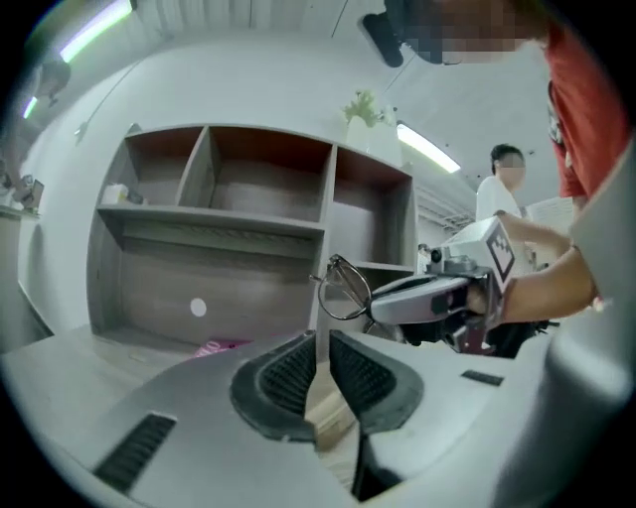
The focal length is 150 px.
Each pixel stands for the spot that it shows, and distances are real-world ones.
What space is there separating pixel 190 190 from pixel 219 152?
16.5 cm

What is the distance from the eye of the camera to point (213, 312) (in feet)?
1.128

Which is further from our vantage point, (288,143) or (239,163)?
(239,163)

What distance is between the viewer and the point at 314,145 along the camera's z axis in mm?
320

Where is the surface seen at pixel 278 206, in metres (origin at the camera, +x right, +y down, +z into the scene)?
(-0.113, -0.134, 0.403)

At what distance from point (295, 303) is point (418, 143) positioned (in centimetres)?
202.1

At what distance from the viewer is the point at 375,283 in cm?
46.4

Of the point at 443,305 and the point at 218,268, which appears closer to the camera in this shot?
the point at 443,305

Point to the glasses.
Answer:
(346, 287)

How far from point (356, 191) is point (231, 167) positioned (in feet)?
1.312

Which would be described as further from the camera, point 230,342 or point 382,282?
point 382,282

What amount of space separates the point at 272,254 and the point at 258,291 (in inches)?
4.19

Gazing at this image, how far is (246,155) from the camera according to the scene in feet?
1.168

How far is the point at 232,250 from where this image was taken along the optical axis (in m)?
0.363

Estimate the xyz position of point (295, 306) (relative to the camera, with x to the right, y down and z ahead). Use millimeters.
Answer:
(-64, 144, 399)

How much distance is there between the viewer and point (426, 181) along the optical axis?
2334 mm

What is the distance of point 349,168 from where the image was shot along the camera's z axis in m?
0.394

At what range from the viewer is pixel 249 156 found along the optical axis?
0.362m
